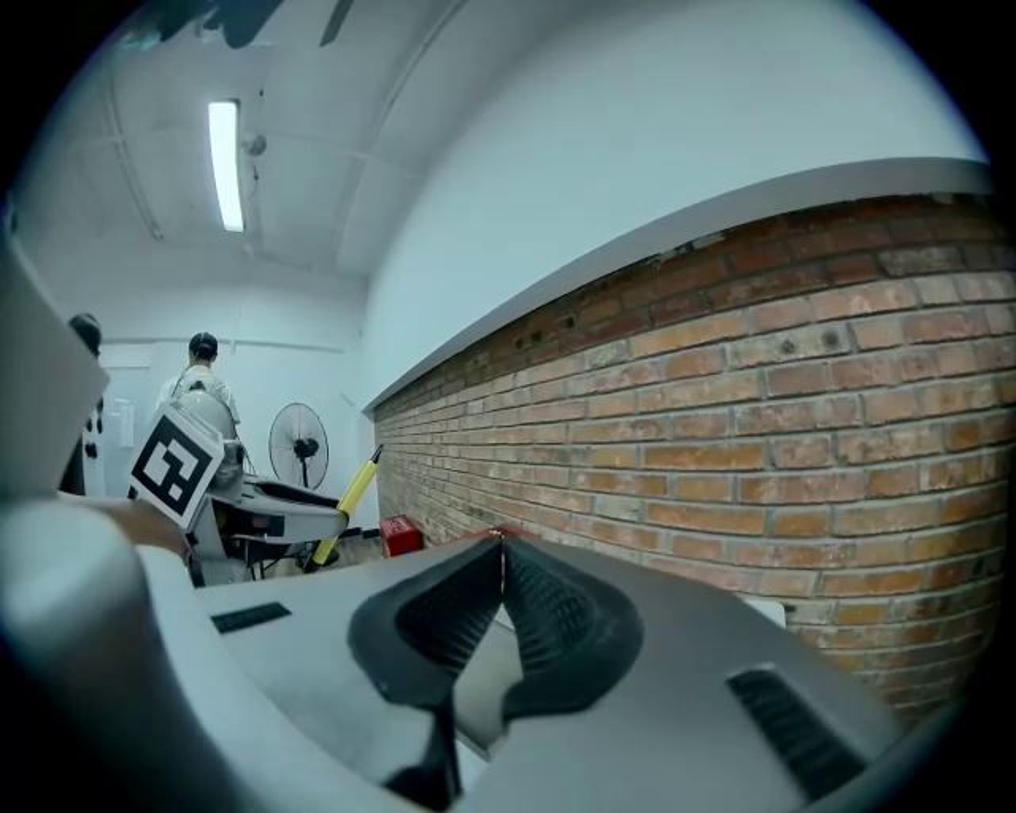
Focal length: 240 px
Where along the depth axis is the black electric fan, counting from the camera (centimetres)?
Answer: 158.7
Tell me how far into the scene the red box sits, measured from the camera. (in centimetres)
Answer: 121.9
